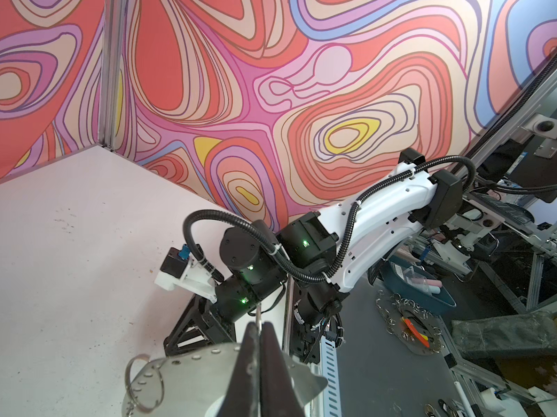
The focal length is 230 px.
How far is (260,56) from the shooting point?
1.993ft

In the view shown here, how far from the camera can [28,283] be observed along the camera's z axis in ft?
1.20

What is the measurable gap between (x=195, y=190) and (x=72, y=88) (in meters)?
0.43

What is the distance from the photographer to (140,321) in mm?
411

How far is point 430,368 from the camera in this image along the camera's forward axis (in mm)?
668

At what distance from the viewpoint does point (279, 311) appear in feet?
1.90

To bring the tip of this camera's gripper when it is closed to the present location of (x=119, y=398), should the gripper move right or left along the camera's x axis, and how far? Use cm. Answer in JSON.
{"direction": "left", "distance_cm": 22.5}

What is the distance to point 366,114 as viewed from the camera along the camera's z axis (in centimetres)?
65.3

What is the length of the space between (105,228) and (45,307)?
0.19 m

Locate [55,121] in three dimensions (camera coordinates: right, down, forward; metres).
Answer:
(-0.594, -0.218, 0.564)

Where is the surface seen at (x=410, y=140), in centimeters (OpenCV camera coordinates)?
(35.8, -17.7, 67.7)

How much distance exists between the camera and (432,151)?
0.69m

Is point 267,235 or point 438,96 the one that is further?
point 438,96

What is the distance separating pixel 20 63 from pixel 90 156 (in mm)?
261

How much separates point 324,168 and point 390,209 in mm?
367

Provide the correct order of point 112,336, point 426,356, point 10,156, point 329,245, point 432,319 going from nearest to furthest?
point 329,245 < point 112,336 < point 10,156 < point 426,356 < point 432,319

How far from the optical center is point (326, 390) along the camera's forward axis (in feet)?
1.59

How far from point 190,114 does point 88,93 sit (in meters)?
0.29

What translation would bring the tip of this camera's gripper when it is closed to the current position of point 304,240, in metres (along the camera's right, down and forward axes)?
(0.045, -0.004, 0.259)

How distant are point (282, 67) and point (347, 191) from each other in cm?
39.6

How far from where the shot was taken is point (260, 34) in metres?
0.58

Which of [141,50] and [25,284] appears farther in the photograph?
[141,50]

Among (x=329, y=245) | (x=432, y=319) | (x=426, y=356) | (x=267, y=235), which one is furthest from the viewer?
(x=432, y=319)

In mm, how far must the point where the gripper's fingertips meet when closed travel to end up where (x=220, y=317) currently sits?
266

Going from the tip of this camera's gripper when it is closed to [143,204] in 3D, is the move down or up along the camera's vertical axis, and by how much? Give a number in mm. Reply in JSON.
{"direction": "up", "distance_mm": 59}

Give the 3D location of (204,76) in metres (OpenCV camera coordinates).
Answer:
(-0.214, -0.353, 0.646)

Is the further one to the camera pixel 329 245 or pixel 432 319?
pixel 432 319
